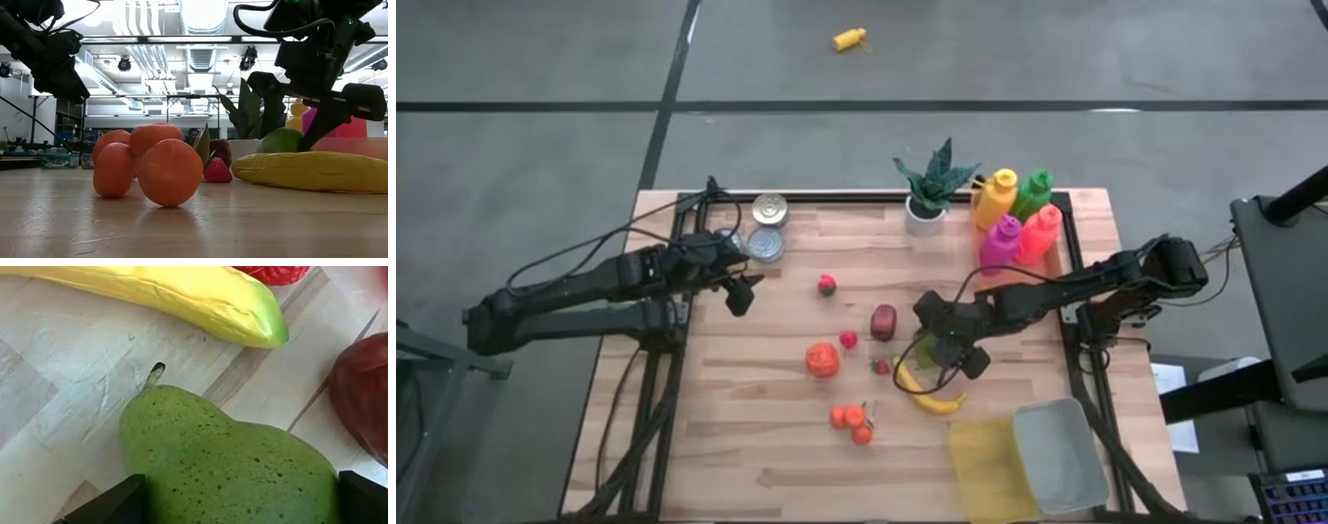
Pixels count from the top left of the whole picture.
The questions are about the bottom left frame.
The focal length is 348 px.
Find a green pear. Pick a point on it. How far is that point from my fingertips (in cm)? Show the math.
Where the fingertips would meet: at (250, 493), depth ~ 10.9 cm
Green pear: at (234, 515), depth ~ 8.8 cm
Forward = object depth - fingertip depth = 8.8 - 10.9 = -2.1 cm
Right of the fingertips ~ -0.6 cm
Down from the fingertips ~ 0.2 cm
Distance = sqrt(forward**2 + right**2 + down**2) = sqrt((-2.1)**2 + (-0.6)**2 + 0.2**2) = 2.2 cm
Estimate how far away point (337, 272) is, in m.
0.184
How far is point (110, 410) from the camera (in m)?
0.143
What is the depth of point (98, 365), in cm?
14.1
